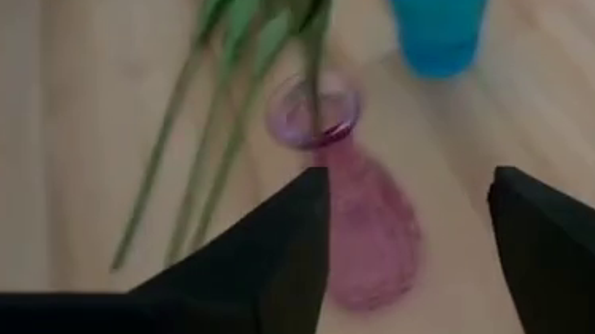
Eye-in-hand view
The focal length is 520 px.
[request] What's the distance to the green stem at pixel (191, 64) from the camera position, in cm? Return JSON.
[reply] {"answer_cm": 40.1}
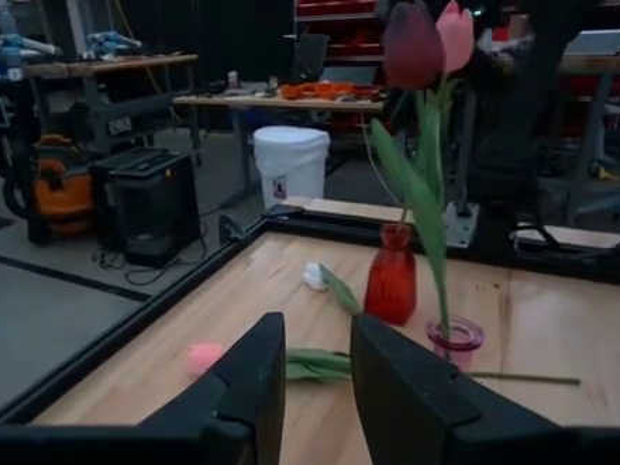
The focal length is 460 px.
[request] What's the distance to the pink tulip at pixel (461, 47) from the camera position, in cm? Return JSON.
[reply] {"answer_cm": 43.1}
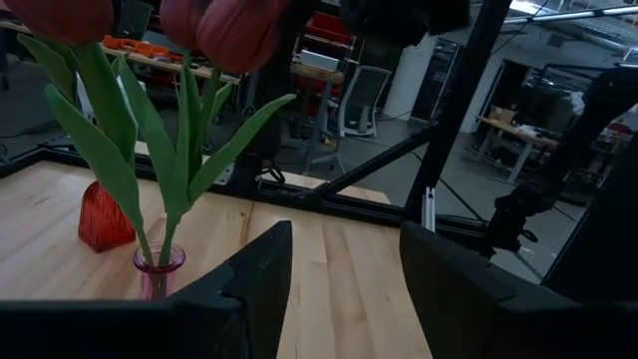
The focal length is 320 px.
[request] What's the distance to the pink tulip at pixel (72, 21) from the camera position, in cm? Return JSON.
[reply] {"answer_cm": 12.6}
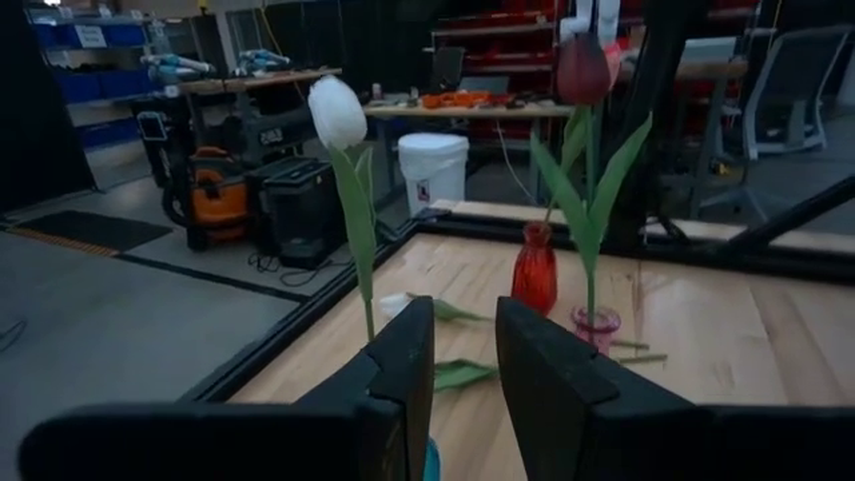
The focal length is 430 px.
[request] What's the distance to the white tulip at pixel (334, 102) from the camera position, in cm? Return JSON.
[reply] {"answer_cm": 27.1}
